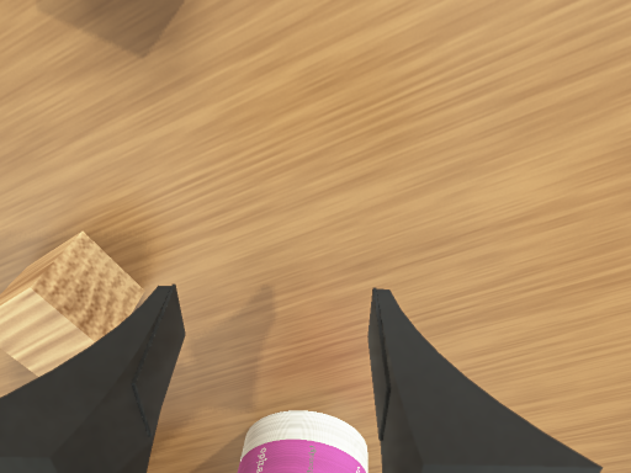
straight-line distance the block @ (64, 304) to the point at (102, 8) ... 92mm
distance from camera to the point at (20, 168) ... 161mm
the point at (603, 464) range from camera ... 226mm
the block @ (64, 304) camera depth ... 154mm
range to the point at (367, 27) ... 128mm
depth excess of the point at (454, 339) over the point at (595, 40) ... 63mm
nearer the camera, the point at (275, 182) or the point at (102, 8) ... The point at (102, 8)
